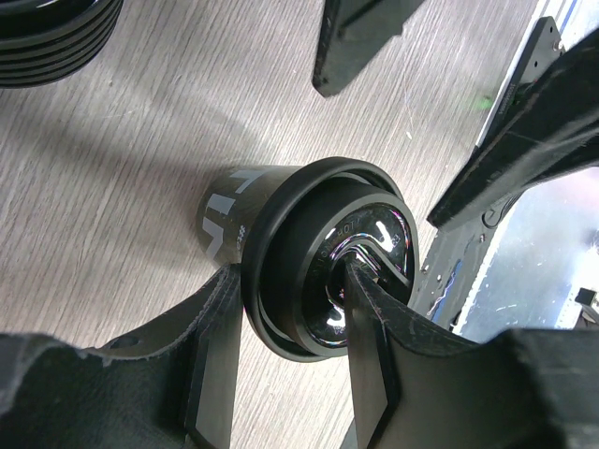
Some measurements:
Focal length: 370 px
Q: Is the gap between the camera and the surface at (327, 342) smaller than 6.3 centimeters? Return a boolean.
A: false
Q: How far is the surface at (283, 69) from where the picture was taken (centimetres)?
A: 22.2 centimeters
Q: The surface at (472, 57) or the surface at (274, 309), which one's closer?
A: the surface at (274, 309)
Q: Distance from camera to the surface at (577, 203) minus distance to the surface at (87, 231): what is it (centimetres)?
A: 38.7 centimeters
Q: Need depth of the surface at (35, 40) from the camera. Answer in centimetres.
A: 9.3 centimeters
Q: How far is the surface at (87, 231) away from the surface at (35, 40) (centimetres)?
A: 10.8 centimeters
